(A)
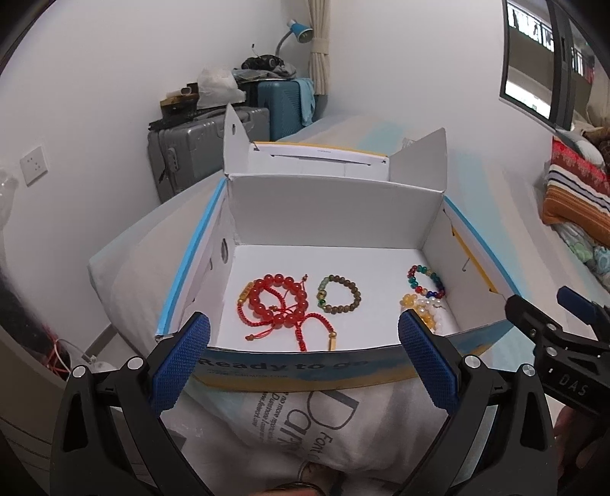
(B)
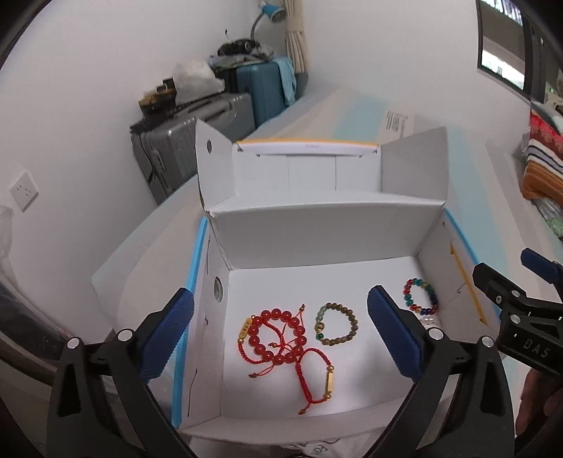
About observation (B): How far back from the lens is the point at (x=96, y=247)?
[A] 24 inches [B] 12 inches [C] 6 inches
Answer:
[A] 24 inches
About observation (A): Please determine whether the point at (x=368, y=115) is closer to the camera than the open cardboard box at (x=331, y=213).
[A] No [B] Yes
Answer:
[A] No
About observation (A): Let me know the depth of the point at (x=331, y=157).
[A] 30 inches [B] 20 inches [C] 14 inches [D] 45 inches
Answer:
[B] 20 inches
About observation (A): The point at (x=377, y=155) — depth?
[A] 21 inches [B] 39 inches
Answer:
[A] 21 inches
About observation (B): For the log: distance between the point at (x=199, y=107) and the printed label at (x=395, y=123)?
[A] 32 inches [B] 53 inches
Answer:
[A] 32 inches
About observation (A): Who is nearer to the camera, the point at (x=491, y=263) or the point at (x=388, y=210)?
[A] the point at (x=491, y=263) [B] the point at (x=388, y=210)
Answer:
[A] the point at (x=491, y=263)
